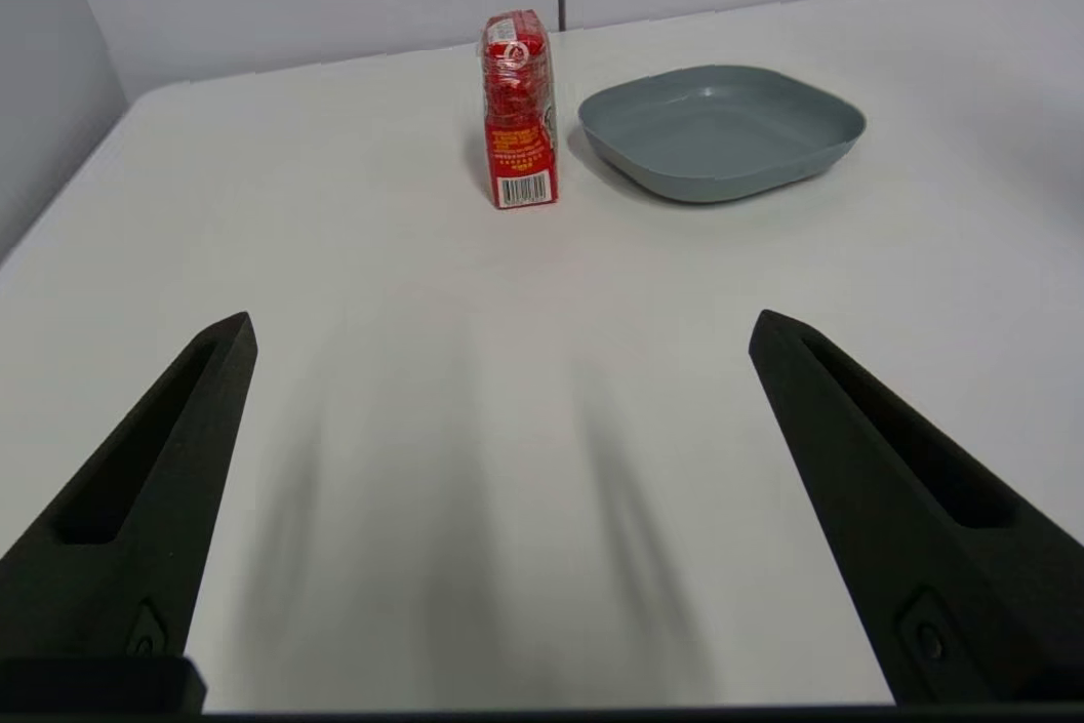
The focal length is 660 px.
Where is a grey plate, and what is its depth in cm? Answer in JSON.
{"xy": [719, 131], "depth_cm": 39.4}
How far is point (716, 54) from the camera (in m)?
0.497
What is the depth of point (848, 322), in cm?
26.5
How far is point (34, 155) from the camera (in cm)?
44.3
